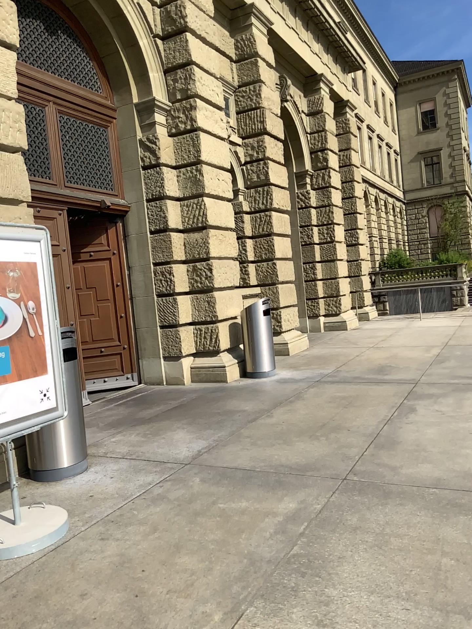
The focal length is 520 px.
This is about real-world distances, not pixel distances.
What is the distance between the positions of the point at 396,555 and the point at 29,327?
8.78 feet

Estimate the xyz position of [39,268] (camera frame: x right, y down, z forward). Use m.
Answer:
(-1.34, -0.27, 3.58)

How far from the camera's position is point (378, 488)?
3.62 metres

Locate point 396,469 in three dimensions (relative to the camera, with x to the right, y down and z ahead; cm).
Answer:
(119, 120, 388)

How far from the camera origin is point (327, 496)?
3.58m

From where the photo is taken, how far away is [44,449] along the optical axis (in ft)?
14.2

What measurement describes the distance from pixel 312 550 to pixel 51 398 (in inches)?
79.9

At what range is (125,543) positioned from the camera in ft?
10.4

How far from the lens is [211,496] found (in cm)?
372

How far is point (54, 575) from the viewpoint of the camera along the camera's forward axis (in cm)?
287

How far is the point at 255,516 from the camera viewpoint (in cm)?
337

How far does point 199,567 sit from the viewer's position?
2818mm

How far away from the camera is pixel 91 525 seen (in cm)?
344

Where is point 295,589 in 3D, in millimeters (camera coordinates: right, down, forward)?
(292, 1373, 2551)
